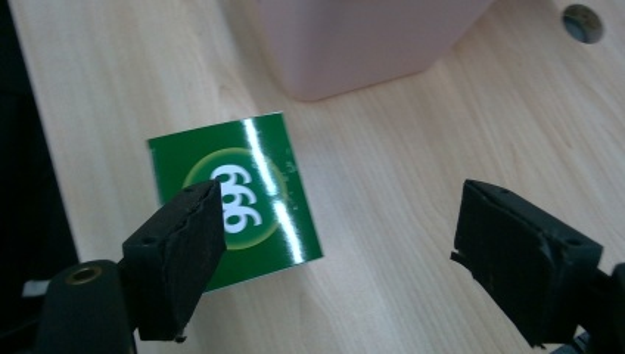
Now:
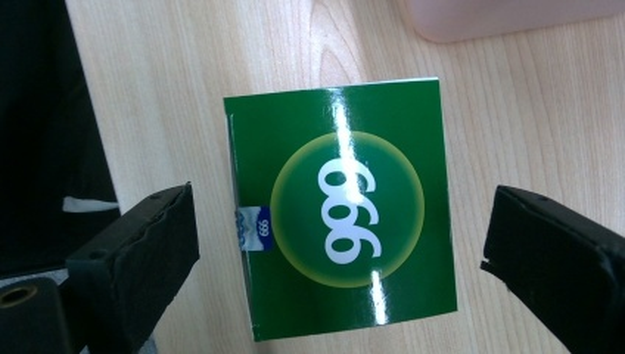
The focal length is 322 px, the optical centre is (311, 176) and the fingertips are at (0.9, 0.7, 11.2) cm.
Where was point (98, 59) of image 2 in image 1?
[63, 145]
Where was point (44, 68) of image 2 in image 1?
[17, 161]
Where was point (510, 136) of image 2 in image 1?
[377, 155]
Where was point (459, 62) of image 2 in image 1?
[329, 112]
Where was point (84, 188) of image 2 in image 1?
[44, 268]
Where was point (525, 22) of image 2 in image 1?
[367, 77]
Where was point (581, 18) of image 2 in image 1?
[404, 72]
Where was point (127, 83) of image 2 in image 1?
[85, 159]
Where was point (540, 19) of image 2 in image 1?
[377, 74]
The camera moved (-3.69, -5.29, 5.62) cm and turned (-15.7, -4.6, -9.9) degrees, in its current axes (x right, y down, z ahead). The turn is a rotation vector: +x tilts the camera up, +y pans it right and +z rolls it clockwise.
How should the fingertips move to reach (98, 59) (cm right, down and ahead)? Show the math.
In image 1: (63, 145)
Lens distortion: small
Without the rotation = (63, 145) rotated by (15.7, 4.6, 9.9) degrees = (100, 14)
Shift in y = 14 - 59 = -45 px
Pixels from centre = 14 - 176 = -162 px
Depth = (focal length · move down - pixels from centre · move ahead) / shift = (322 · (-5.29) - (-162) · 5.62) / (-45) = (-1703.38 - (-910.44)) / (-45) = -792.94 / (-45) = 17.6 cm
Right of the camera ≈ -11.8 cm
Down from the camera ≈ -6.5 cm
From the fingertips = (right, down, depth) - fingertips = (-11.8, -6.5, 17.6) - (0.9, 0.7, 11.2) = (-12.7, -7.2, 6.4) cm
Is that point where the fingertips would close? no
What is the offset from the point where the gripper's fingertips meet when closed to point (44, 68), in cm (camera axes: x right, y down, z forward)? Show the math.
In image 1: (17, 161)
Lens distortion: small
Without the rotation = (17, 161) rotated by (15.7, 4.6, 9.9) degrees = (57, 24)
Shift in y = 24 - 68 = -44 px
Pixels from centre = 24 - 176 = -152 px
Depth = (focal length · move down - pixels from centre · move ahead) / shift = (322 · (-5.29) - (-152) · 5.62) / (-44) = (-1703.38 - (-854.24)) / (-44) = -849.14 / (-44) = 19.3 cm
Right of the camera ≈ -16.2 cm
Down from the camera ≈ -6.5 cm
From the fingertips = (right, down, depth) - fingertips = (-16.2, -6.5, 19.3) - (0.9, 0.7, 11.2) = (-17.1, -7.2, 8.1) cm
Is that point where the fingertips would close? no
